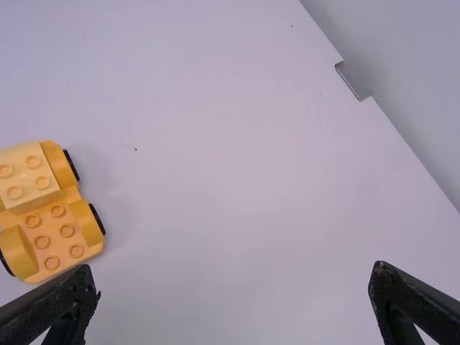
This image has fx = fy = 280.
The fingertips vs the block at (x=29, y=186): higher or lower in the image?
Lower

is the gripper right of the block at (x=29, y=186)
Yes

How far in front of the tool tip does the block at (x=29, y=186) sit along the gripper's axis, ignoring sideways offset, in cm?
9.0

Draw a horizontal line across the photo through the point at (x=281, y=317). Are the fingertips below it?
No

